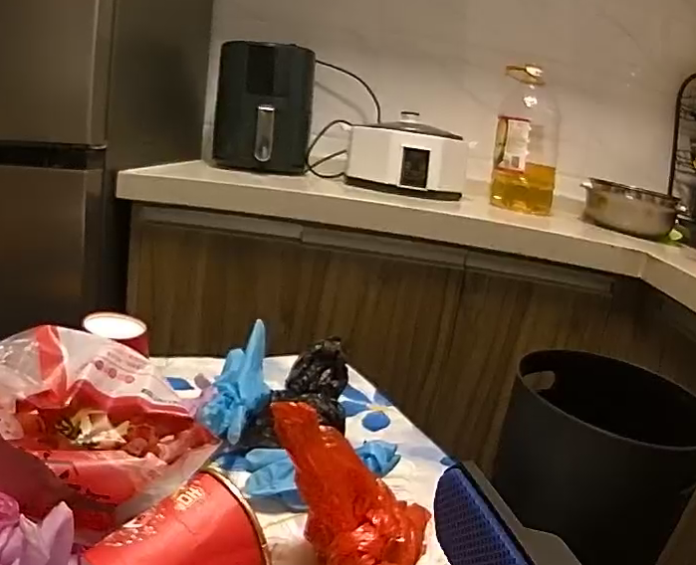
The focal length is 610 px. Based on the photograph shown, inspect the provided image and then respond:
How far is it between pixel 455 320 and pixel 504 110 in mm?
573

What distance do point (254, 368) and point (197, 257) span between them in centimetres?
63.2

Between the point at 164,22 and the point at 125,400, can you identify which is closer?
the point at 125,400

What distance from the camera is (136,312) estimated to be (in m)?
1.110

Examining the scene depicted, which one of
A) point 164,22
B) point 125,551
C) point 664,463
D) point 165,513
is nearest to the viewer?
point 125,551

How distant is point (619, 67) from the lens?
4.880 feet

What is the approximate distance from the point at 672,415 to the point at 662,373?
38.6cm

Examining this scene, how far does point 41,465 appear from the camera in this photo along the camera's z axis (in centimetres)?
26.8

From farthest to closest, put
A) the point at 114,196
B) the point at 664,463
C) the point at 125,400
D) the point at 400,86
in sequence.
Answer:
the point at 400,86
the point at 114,196
the point at 664,463
the point at 125,400

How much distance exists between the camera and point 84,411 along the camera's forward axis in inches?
12.15

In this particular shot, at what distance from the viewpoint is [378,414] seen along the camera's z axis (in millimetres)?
615

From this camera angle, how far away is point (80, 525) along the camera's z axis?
275 millimetres

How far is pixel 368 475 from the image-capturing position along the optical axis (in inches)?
13.75

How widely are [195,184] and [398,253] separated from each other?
376mm

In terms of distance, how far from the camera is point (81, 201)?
93.0cm

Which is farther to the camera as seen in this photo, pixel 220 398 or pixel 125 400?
pixel 220 398

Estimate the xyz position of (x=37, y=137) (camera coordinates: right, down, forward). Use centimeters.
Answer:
(-50.9, -25.2, 90.2)

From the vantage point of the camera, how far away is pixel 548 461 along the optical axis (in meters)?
0.488

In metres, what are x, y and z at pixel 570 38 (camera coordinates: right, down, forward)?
(0.634, -0.645, 1.478)

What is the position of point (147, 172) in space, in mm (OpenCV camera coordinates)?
(-364, -208, 1069)

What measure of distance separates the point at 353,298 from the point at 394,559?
2.567 feet

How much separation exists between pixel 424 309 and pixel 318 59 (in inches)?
30.98
